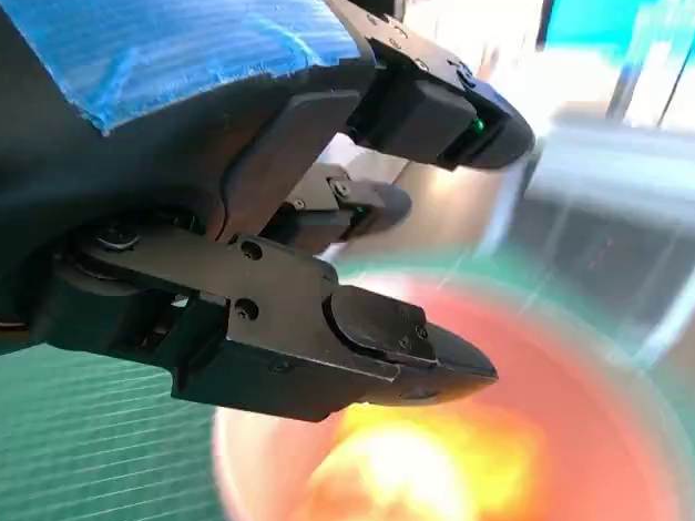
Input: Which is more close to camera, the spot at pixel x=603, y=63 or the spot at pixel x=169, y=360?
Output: the spot at pixel x=169, y=360
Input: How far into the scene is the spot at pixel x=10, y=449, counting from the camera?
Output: roughly 264 mm
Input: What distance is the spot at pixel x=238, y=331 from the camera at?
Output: roughly 65 mm
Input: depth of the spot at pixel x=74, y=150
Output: roughly 52 mm
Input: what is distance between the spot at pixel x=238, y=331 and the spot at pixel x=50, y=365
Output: roughly 336 mm
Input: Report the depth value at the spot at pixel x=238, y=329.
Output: roughly 66 mm
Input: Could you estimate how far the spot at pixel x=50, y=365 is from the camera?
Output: roughly 322 mm
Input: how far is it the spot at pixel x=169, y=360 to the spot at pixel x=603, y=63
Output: roughly 1099 mm
